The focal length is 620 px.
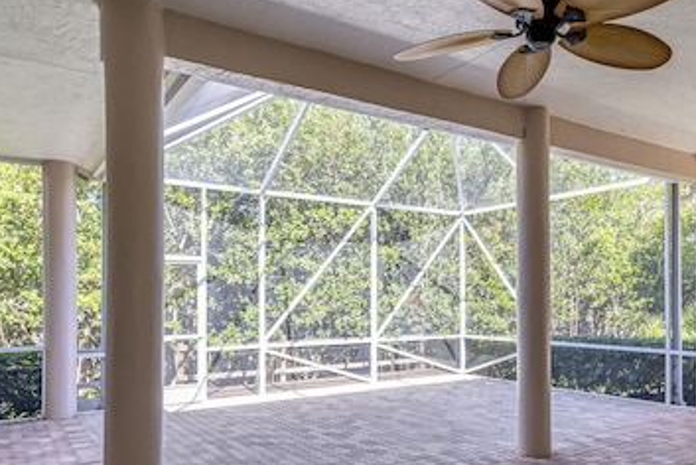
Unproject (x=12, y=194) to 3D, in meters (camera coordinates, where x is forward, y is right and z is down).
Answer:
(8.27, -4.03, -0.42)

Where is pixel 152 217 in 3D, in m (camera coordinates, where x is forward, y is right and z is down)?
(3.33, -0.97, -0.06)

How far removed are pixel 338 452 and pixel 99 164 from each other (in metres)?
4.01

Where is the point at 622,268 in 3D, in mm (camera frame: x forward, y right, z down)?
(8036, 3764, 500)

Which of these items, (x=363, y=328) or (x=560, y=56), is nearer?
(x=560, y=56)

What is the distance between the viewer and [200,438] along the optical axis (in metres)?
5.91

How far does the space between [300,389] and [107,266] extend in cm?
570

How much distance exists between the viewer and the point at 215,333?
26.5 ft

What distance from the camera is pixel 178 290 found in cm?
790

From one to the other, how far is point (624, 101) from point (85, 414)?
6.35m

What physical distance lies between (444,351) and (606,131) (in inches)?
207

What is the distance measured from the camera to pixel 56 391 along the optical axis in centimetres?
697

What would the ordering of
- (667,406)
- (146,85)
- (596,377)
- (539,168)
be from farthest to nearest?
(596,377), (667,406), (539,168), (146,85)

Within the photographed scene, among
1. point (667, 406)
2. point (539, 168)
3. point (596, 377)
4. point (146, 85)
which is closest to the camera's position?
point (146, 85)

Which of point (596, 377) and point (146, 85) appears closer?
point (146, 85)

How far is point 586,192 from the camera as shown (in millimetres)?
8187

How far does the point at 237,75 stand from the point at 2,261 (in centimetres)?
566

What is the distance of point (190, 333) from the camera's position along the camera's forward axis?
794 centimetres

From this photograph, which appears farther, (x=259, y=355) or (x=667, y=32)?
(x=259, y=355)

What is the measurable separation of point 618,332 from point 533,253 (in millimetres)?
3892

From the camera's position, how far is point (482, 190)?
9569 mm

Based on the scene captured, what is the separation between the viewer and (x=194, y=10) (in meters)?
3.56

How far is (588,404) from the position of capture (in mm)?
6906
